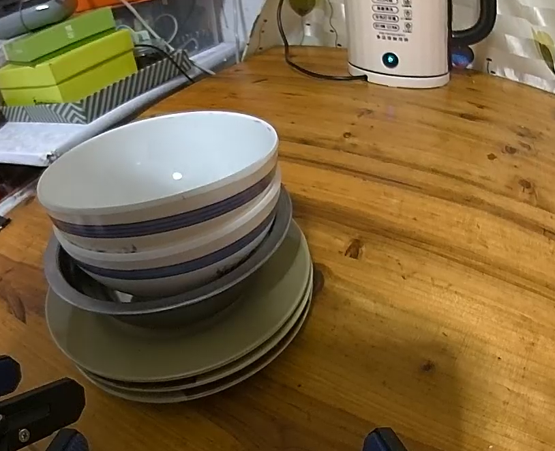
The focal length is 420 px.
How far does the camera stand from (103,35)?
1.878 ft

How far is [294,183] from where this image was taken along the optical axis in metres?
0.34

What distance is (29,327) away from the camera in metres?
0.24

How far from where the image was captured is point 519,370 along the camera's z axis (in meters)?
0.19

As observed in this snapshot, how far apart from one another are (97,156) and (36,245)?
163mm

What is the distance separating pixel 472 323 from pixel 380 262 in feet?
0.23

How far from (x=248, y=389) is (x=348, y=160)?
232 mm

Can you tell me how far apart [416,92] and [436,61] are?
6.0 cm

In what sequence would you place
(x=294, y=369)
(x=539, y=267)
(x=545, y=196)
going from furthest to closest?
(x=545, y=196) → (x=539, y=267) → (x=294, y=369)

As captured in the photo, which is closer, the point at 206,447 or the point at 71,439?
the point at 71,439

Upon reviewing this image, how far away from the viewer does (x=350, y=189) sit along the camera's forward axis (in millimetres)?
328

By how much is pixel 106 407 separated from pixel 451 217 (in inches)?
10.35

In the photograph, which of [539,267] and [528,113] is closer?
[539,267]

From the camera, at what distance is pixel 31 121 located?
0.62 metres

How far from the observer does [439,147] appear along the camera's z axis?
37.9 centimetres

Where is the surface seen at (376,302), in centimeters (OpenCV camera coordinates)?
(5.7, 4.2, 23.5)

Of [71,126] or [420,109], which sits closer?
[420,109]

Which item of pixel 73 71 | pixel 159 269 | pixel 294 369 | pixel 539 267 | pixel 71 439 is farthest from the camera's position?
pixel 73 71

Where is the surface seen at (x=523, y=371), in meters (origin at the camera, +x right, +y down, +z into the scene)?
(0.135, 0.069, 0.188)

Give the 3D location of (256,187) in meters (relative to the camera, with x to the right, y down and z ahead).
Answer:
(-0.008, -0.015, 0.165)

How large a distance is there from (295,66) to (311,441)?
0.52 m

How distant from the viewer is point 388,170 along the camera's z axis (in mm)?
349

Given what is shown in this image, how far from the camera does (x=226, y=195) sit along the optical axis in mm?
155
